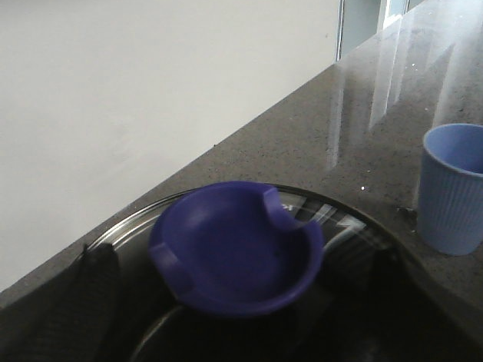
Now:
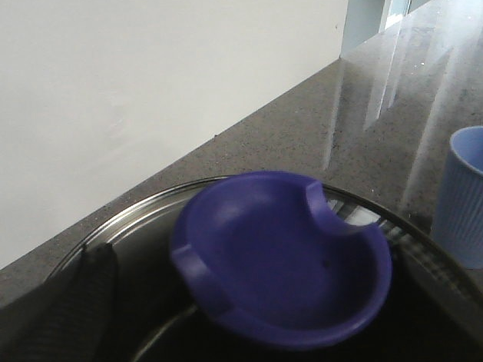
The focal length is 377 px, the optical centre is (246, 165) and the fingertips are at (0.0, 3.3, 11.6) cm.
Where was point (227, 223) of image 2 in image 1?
[199, 225]
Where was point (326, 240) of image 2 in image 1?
[278, 235]
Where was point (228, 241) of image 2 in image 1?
[198, 239]
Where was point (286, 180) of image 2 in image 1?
[247, 188]
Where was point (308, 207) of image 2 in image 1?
[265, 209]
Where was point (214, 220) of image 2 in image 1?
[187, 223]
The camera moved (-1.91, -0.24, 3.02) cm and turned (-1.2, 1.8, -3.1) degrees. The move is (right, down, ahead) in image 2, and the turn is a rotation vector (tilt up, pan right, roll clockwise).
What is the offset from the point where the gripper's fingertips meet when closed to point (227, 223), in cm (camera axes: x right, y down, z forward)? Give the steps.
In image 1: (199, 225)
Lens distortion: small
Without the rotation = (199, 225) rotated by (1.2, -1.8, 3.1) degrees = (184, 214)
Shift in x = 184 - 227 = -43 px
Pixels from centre = 184 - 246 = -62 px
Depth = (focal length × move right - pixels from centre × move ahead) / shift = (377 × (-1.91) - (-62) × 3.02) / (-43) = (-720.07 - (-187.24)) / (-43) = -532.83 / (-43) = 12.4 cm
Right of the camera = (x - centre x) × depth / focal length = (227 - 246) × 12.4 / 377 = -0.6 cm
Down from the camera = (y - centre y) × depth / focal length = (223 - 165) × 12.4 / 377 = 1.9 cm
From the fingertips = (right, down, depth) - fingertips = (-0.6, 1.9, 12.4) - (0.0, 3.3, 11.6) = (-0.6, -1.4, 0.8) cm
Between the fingers? maybe
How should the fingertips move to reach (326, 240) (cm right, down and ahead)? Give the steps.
In image 1: (278, 235)
Lens distortion: small
Without the rotation = (278, 235) rotated by (1.2, -1.8, 3.1) degrees = (262, 228)
Shift in x = 262 - 326 = -64 px
Pixels from centre = 262 - 246 = 16 px
Depth = (focal length × move right - pixels from centre × move ahead) / shift = (377 × (-1.91) - 16 × 3.02) / (-64) = (-720.07 - 48.32) / (-64) = -768.39 / (-64) = 12.0 cm
Right of the camera = (x - centre x) × depth / focal length = (326 - 246) × 12.0 / 377 = 2.5 cm
Down from the camera = (y - centre y) × depth / focal length = (240 - 165) × 12.0 / 377 = 2.4 cm
From the fingertips = (right, down, depth) - fingertips = (2.5, 2.4, 12.0) - (0.0, 3.3, 11.6) = (2.5, -0.9, 0.4) cm
Between the fingers? maybe
